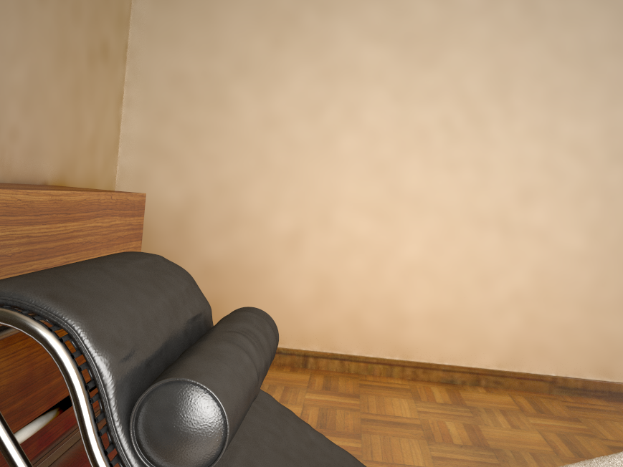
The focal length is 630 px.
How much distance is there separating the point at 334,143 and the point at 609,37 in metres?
1.58

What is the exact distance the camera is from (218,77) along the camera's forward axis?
3.49 meters

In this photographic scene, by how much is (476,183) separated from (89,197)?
2.10 metres

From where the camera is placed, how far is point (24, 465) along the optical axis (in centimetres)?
83

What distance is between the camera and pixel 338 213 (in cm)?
349

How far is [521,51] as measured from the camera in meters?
3.39

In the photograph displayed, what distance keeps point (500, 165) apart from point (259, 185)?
1.32 m

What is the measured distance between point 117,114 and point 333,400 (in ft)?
6.28

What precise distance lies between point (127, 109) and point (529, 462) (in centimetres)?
266

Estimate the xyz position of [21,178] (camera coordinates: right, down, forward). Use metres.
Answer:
(-1.17, -0.22, 2.54)

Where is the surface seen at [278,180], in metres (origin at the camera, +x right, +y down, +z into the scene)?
(-0.18, -0.30, 3.50)

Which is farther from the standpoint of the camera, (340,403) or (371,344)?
(371,344)

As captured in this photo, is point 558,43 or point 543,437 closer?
point 543,437

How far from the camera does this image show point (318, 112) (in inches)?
137

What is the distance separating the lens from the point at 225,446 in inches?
32.4

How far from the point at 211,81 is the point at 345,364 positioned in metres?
1.74

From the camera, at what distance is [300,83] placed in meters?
3.47

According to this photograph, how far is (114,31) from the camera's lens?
330 centimetres

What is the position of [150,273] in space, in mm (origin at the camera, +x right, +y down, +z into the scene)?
(-299, 73, 1178)

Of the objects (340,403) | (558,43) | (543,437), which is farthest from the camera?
(558,43)

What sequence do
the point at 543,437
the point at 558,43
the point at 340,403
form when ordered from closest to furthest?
the point at 543,437, the point at 340,403, the point at 558,43

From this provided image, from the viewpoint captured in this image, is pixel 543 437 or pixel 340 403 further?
pixel 340 403

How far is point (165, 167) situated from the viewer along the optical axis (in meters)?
3.54
